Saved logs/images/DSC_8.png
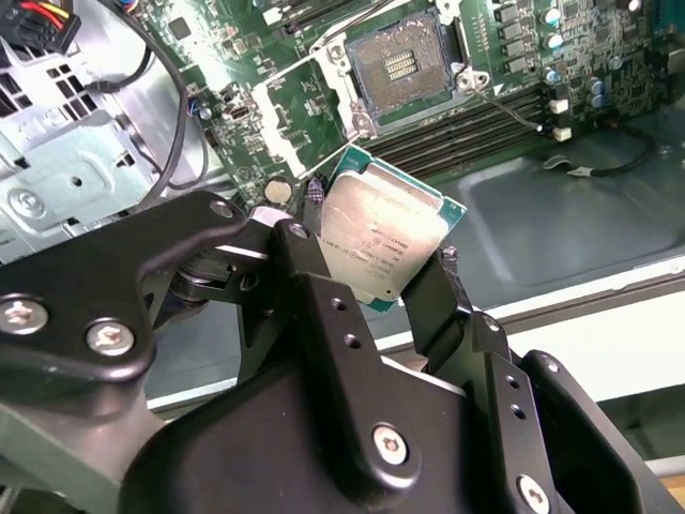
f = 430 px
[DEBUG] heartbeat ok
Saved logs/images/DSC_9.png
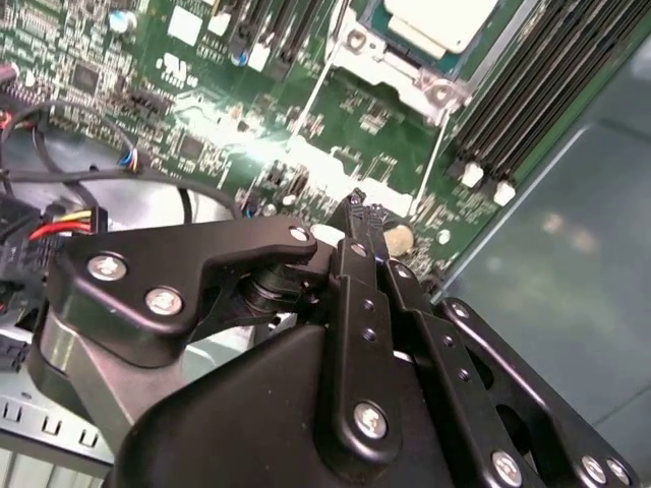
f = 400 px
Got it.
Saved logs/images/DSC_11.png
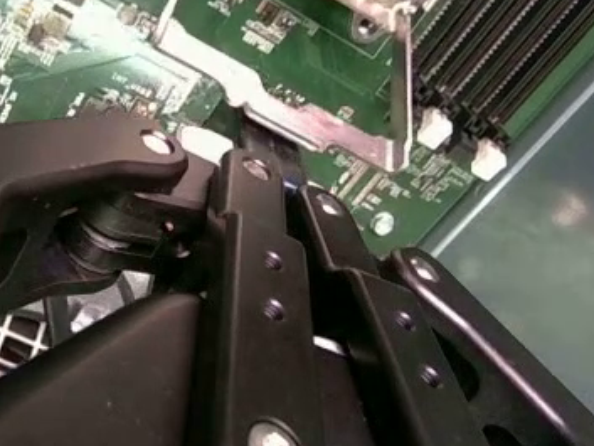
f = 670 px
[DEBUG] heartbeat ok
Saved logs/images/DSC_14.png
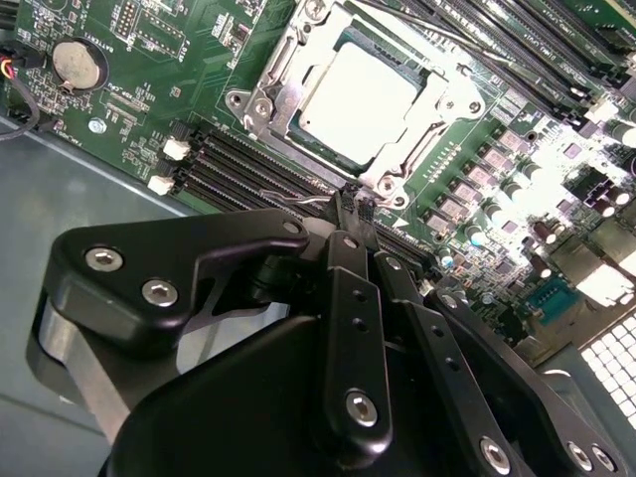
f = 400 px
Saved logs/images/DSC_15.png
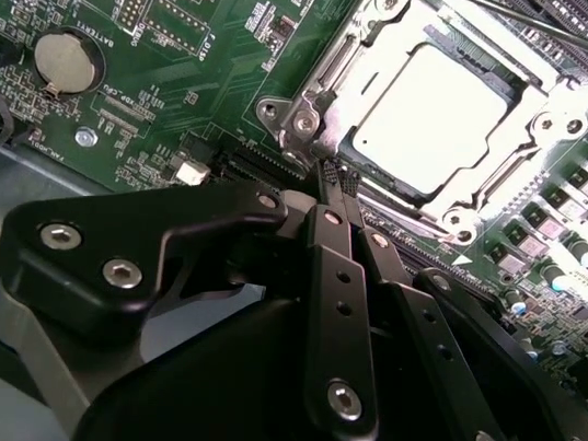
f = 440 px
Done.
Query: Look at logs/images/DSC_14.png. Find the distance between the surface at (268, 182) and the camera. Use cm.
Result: 19.9 cm
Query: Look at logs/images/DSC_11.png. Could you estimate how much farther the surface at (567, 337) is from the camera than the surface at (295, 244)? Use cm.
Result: 7.2 cm
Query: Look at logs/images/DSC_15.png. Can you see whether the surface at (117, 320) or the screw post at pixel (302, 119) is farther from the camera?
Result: The screw post at pixel (302, 119)
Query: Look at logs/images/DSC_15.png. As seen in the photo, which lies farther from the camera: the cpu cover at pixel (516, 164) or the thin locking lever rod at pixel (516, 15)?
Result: The cpu cover
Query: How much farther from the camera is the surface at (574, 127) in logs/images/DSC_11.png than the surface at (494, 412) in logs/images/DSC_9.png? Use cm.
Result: 12.4 cm
